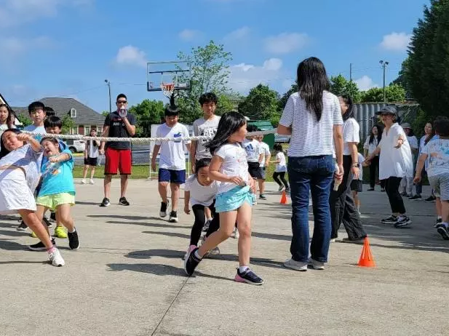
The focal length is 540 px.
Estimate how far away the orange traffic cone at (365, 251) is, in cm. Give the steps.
Endpoints: (367, 237), (365, 267)
Real size: about 29.5 cm
Size in pixels = sqrt((367 - 365)^2 + (267 - 237)^2) = 30 px
Depth = focal length * real size / size in pixels = 540 * 29.5 / 30 = 531.0 cm
